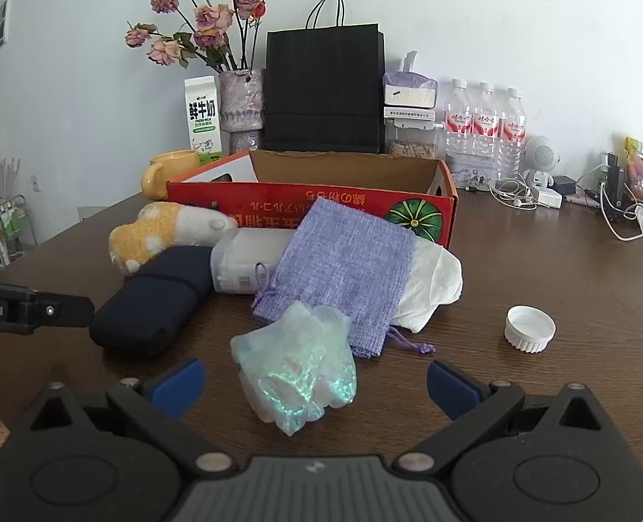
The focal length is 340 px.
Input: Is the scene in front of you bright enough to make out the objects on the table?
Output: Yes, the scene is evenly lit and the objects on the table are easy to see.
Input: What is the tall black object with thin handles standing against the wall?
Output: A black paper bag
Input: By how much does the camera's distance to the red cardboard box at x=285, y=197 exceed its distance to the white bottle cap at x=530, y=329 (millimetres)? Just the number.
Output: 129
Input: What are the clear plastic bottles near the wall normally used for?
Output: They are normally used for holding drinking water.
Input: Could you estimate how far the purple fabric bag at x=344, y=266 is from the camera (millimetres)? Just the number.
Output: 263
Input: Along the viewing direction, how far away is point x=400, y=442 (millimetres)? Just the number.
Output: 158
